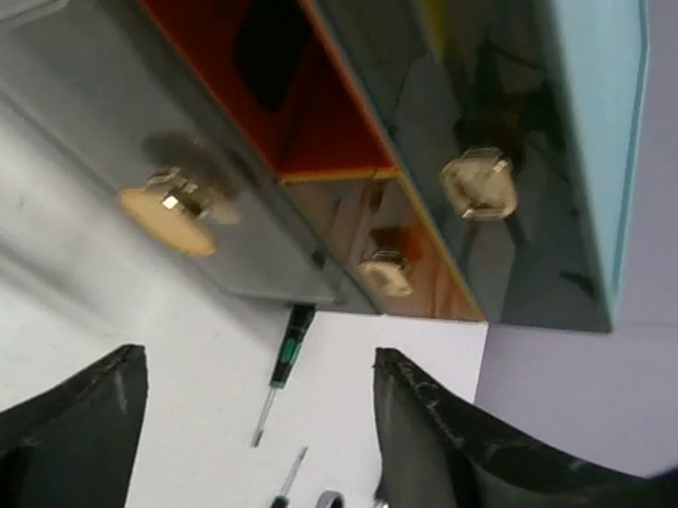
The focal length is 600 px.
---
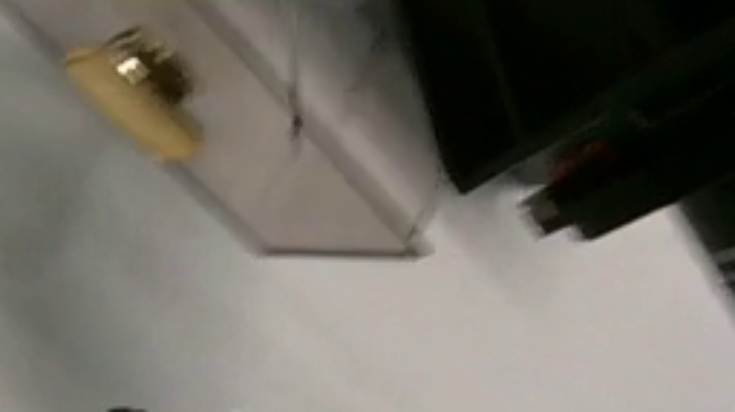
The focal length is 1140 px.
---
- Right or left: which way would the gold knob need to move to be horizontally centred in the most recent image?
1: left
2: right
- 2
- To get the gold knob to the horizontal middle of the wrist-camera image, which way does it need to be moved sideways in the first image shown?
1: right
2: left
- 2
